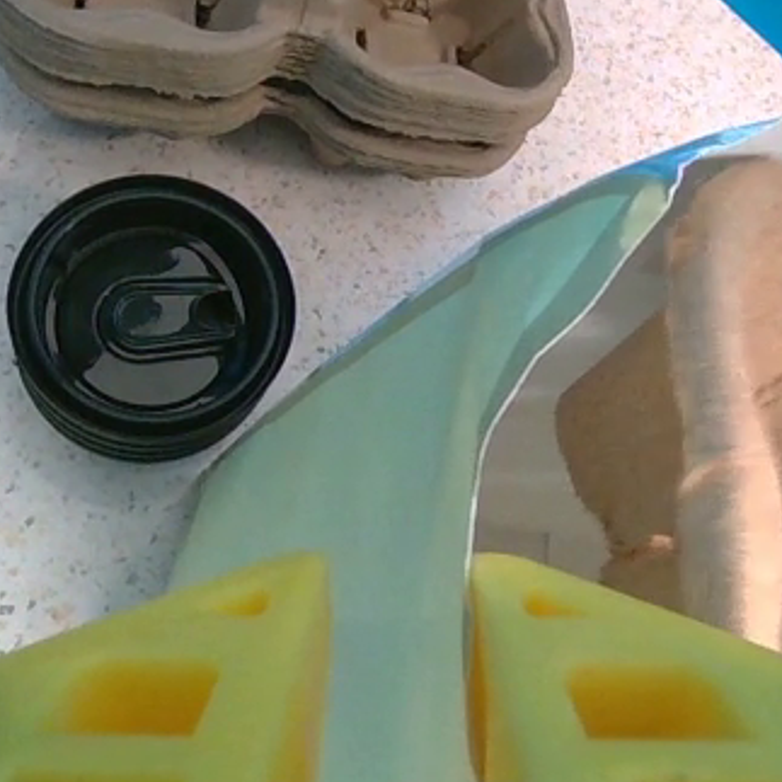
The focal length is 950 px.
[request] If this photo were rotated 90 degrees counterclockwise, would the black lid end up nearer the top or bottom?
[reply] bottom
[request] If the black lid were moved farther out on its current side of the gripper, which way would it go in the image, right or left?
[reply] left
